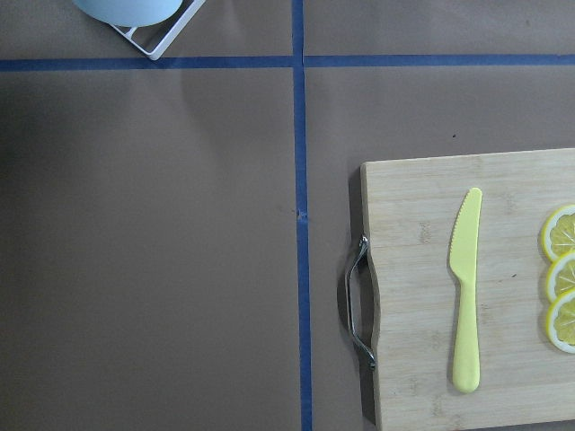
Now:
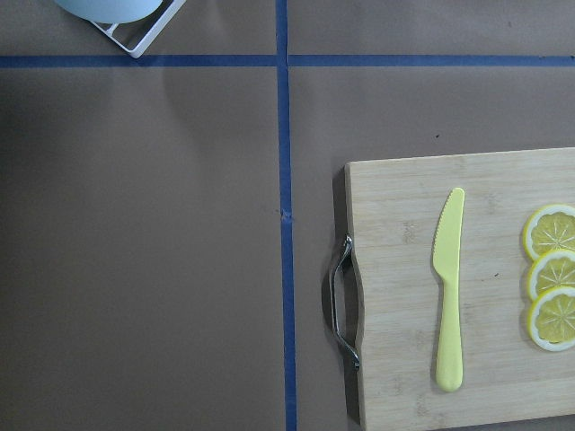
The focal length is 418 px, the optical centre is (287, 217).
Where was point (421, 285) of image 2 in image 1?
[438, 285]
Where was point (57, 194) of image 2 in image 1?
[77, 194]
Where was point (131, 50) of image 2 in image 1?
[150, 53]
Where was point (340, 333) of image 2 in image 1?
[355, 333]
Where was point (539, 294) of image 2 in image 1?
[558, 296]
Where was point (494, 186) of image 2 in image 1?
[512, 186]
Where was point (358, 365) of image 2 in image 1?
[373, 365]
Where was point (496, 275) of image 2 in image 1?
[514, 276]
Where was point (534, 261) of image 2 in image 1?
[552, 262]
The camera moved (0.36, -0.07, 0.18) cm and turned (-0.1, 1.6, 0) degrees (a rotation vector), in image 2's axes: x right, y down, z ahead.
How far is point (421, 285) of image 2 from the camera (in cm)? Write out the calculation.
Same point in image 1: (438, 285)
Lens distortion: small
Without the rotation = (438, 285) rotated by (0.1, -1.6, 0) degrees = (425, 284)
Shift in x = 425 − 421 = 4 px, too small to triangulate
Depth ≈ 36.1 cm
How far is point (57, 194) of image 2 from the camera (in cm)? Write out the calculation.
Same point in image 1: (77, 194)
Lens distortion: small
Without the rotation = (77, 194) rotated by (0.1, -1.6, 0) degrees = (62, 193)
Shift in x = 62 − 57 = 5 px, too small to triangulate
Depth ≈ 35.0 cm
